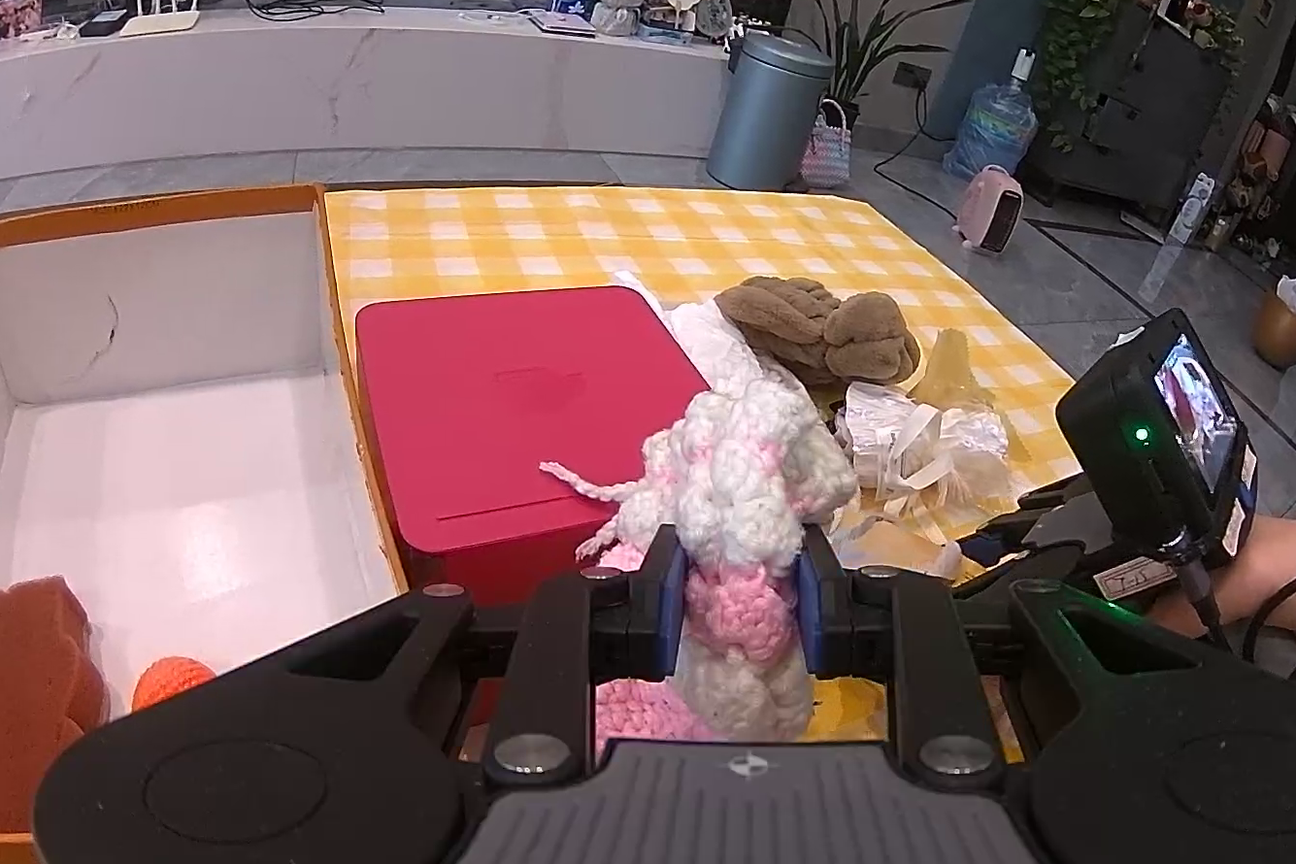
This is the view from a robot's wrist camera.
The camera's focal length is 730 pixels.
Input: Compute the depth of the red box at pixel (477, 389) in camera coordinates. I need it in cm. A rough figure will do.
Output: Its depth is about 22 cm.
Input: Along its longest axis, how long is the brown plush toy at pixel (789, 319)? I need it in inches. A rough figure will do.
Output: Estimated 4 in.
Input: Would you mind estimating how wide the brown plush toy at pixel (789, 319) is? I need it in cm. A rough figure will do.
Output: Approximately 6 cm.
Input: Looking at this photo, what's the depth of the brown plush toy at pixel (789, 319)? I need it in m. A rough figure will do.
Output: It's about 0.42 m away.
